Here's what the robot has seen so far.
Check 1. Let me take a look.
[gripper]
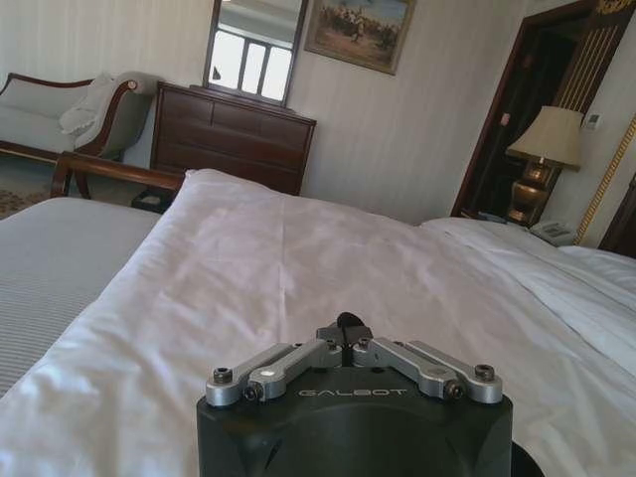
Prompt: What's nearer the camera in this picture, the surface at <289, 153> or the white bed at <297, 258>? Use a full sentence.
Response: Of the white bed at <297, 258> and the surface at <289, 153>, the one nearer the lens is the white bed at <297, 258>.

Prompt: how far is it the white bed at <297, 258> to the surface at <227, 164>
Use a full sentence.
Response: The white bed at <297, 258> and the surface at <227, 164> sit about 2.22 m from each other.

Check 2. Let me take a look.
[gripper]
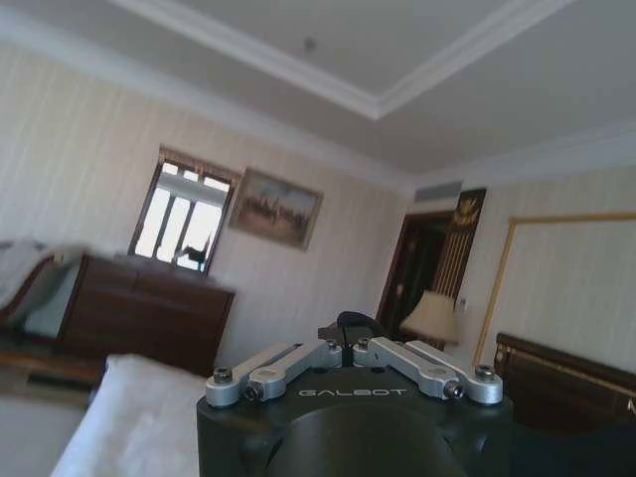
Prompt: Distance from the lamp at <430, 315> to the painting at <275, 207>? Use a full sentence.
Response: A straight line from the painting at <275, 207> to the lamp at <430, 315> would be 1.77 m long.

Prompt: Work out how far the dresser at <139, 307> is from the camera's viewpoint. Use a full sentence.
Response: Relative to the camera, the dresser at <139, 307> sits at a depth of 2.95 m.

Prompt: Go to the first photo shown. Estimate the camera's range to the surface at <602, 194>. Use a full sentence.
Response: The surface at <602, 194> is at a depth of 2.16 m.

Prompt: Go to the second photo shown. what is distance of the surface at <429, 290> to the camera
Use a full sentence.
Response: The surface at <429, 290> sits 3.58 m from the camera.

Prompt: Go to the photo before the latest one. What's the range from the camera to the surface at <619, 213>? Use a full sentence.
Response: The distance between the camera and the surface at <619, 213> comes out to 1.99 m.

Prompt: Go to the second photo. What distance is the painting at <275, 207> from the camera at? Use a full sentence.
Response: The painting at <275, 207> has a depth from the camera of 3.74 m.

